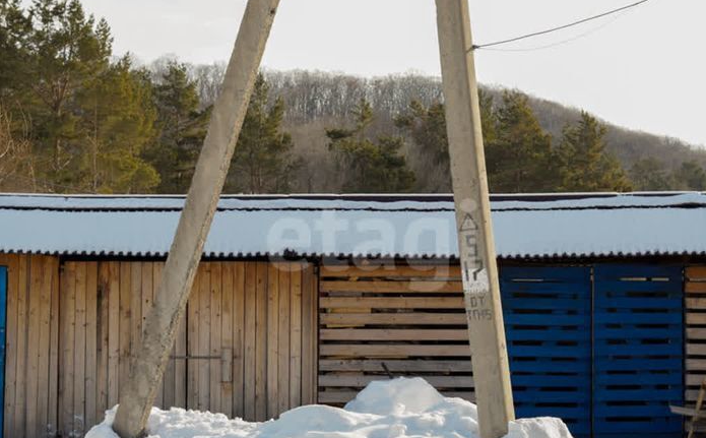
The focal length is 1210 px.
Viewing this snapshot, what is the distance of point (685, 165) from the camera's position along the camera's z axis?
5323 cm

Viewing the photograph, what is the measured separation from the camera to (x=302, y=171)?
46439mm

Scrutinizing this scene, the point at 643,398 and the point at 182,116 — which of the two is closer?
the point at 643,398

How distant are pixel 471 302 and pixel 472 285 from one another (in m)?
0.13

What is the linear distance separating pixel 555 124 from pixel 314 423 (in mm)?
64611

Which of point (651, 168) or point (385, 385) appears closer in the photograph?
point (385, 385)

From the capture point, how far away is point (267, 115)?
139ft

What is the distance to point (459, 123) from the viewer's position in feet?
29.3

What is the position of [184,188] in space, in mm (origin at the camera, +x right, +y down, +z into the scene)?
(-5663, -1024, 40783)

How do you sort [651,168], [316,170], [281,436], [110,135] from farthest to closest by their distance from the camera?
[651,168], [316,170], [110,135], [281,436]

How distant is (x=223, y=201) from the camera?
582 inches

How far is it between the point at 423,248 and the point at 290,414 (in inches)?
176

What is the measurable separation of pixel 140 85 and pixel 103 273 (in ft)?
81.6

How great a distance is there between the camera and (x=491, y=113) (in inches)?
1683

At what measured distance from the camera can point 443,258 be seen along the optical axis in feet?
46.3

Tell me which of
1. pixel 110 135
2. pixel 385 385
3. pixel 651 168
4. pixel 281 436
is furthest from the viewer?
pixel 651 168

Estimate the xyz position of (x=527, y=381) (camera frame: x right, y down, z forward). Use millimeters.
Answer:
(2053, 1909, 14201)

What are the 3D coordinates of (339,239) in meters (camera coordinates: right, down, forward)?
(-0.15, 0.24, 14.20)

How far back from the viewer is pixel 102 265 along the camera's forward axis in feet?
47.8

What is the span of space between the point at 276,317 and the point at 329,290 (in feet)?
2.32

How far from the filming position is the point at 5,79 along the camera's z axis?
3544 centimetres

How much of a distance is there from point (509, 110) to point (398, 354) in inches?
1127
